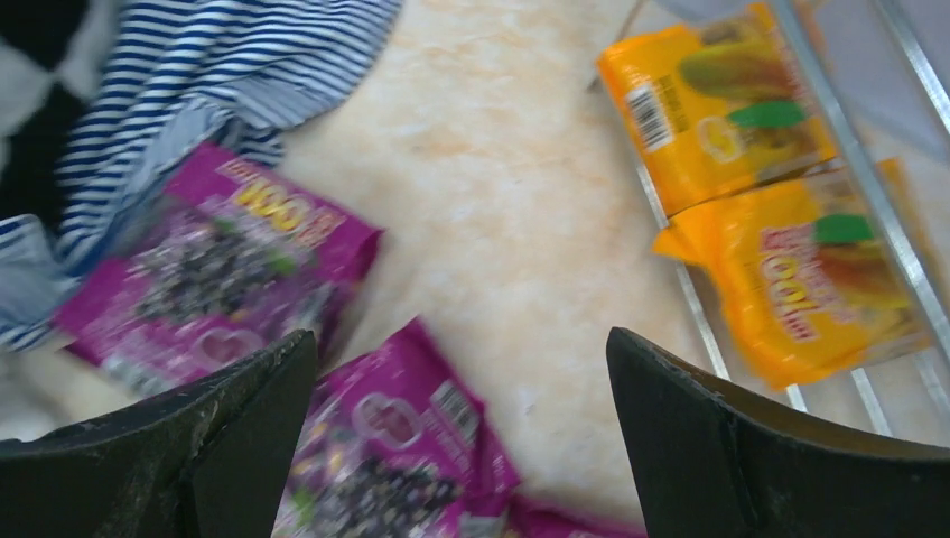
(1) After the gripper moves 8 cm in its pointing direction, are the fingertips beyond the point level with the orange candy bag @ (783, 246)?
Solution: No.
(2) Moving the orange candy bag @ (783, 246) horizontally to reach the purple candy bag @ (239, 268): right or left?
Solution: left
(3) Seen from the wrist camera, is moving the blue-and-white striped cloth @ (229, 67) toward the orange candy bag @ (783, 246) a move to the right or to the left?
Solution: right
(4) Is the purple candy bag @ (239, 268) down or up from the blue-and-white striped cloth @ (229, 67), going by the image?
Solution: down
